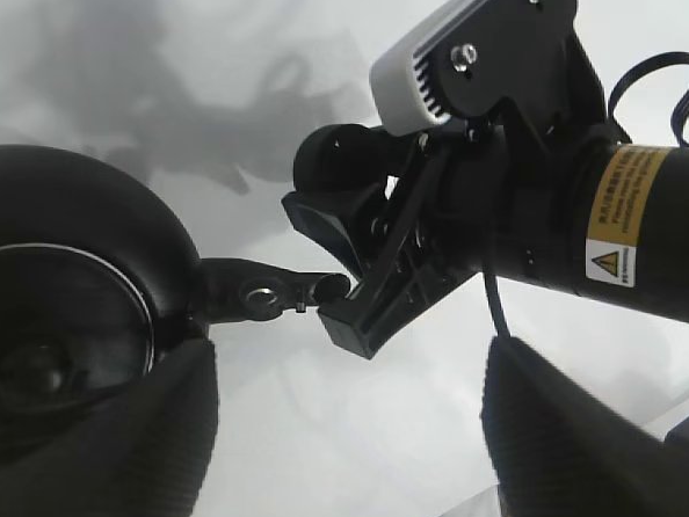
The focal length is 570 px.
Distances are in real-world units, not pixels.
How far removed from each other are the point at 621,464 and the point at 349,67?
0.934ft

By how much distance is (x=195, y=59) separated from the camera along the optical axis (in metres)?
0.281

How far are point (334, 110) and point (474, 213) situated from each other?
15.6 centimetres

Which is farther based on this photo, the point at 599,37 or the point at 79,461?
the point at 599,37

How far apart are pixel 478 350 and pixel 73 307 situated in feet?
0.983

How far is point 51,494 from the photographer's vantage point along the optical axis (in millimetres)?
66

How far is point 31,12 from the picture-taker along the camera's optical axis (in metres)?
0.246

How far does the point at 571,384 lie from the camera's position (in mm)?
98

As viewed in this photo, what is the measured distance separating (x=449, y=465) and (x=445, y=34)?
332 mm

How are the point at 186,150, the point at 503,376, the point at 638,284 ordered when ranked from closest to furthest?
the point at 503,376 < the point at 638,284 < the point at 186,150

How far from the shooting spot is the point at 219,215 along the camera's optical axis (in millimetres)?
298

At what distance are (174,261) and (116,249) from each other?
0.023 metres

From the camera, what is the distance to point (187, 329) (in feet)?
0.682

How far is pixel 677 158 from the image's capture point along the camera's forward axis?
0.538 feet

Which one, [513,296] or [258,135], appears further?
[513,296]

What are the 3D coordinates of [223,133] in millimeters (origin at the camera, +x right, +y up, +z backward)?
(-63, 65, -295)

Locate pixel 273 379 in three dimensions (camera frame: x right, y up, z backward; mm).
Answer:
(-41, -69, -334)

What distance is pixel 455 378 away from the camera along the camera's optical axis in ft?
1.315

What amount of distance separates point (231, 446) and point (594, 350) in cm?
29.8

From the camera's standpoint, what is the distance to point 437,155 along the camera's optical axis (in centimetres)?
20.1

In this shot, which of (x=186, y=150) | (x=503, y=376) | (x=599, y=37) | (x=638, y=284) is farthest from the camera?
(x=599, y=37)

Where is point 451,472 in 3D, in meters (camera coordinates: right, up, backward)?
(0.076, -0.151, -0.416)
